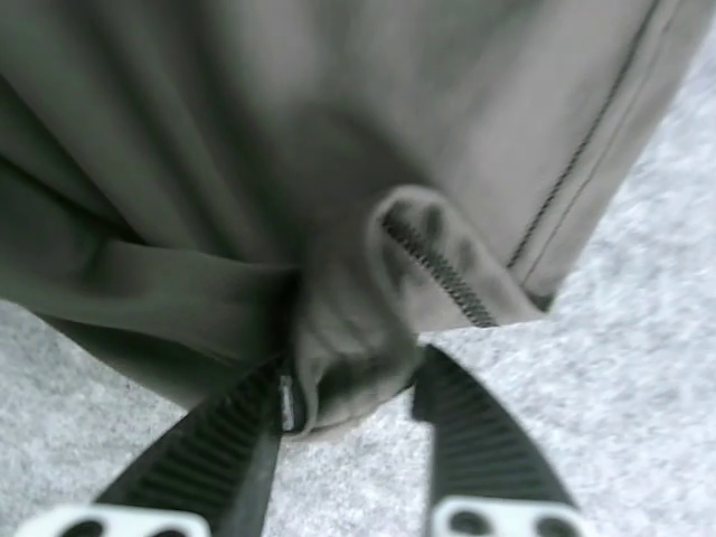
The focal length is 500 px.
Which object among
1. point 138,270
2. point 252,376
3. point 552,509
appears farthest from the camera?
point 138,270

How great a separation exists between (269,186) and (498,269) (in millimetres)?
66

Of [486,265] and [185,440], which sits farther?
[486,265]

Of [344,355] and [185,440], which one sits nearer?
[185,440]

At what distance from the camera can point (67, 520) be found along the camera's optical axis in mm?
71

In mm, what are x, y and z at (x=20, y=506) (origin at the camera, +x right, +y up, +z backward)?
(-108, -74, -156)

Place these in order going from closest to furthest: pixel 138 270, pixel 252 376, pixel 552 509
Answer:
pixel 552 509 < pixel 252 376 < pixel 138 270

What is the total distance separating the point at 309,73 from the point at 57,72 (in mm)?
63

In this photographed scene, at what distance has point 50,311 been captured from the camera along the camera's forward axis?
0.135 metres

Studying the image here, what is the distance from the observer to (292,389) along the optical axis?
4.66 inches

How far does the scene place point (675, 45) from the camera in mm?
136

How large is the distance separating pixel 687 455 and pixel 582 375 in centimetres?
4.8

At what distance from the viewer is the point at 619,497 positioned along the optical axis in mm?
168

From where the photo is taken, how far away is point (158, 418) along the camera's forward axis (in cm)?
15.4

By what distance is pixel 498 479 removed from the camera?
0.084 meters

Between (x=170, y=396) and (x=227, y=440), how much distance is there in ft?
0.171

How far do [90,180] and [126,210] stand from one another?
12 mm

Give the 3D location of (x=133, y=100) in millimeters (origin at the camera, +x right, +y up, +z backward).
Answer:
(-61, 44, -132)

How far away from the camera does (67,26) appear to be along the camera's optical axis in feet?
0.418

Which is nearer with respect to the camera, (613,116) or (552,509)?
(552,509)

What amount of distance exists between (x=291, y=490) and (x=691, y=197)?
15.4 cm

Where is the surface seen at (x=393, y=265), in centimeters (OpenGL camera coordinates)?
(0.7, 0.1, -13.5)

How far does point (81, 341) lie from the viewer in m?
0.140
